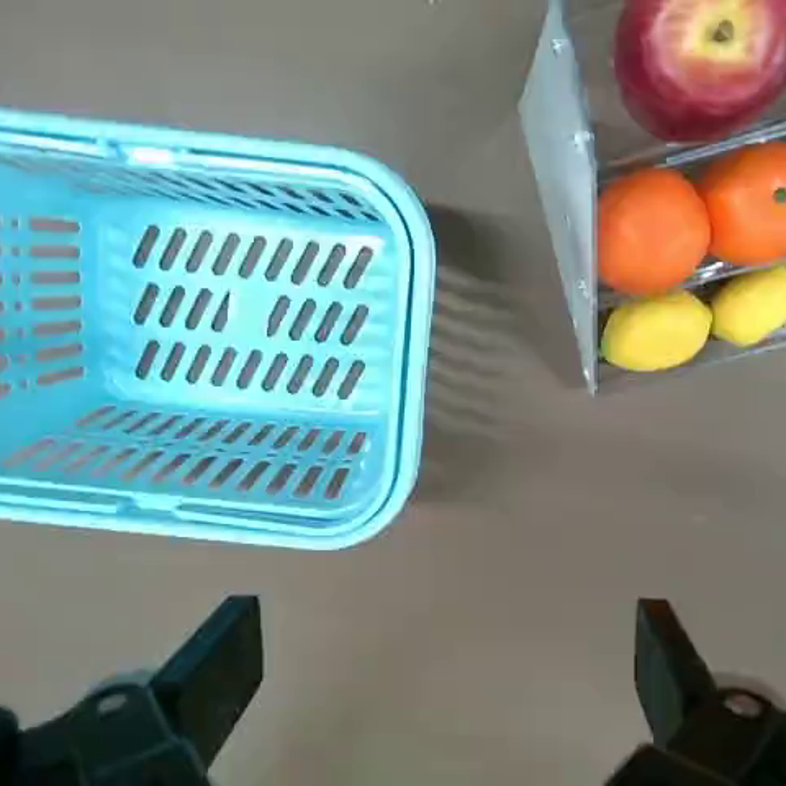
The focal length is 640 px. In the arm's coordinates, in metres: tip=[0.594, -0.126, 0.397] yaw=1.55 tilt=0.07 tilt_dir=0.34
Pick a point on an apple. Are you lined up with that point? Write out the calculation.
Apple: pixel (700, 64)
Where the gripper would land: (471, 370)
Error right in the picture ~ 0.100 m
Error up in the picture ~ 0.166 m
Picture right, in the arm's axes = (cos(yaw), sin(yaw)) = (cos(1.55), sin(1.55)) = (0.021, 1.000)
Picture up, in the arm's axes = (-sin(yaw), cos(yaw)) = (-1.000, 0.021)
Move = error right * picture right + error up * picture up = 0.100 * (0.021, 1.000) + 0.166 * (-1.000, 0.021) = (-0.164, 0.103) m
Goal = tip + move = (0.594, -0.126) + (-0.164, 0.103) = (0.430, -0.023) m
Length of the move = sqrt((-0.164)**2 + 0.103**2) = 0.194 m
Lined up (within 0.02 m)? 0.194 >= 0.02, so no
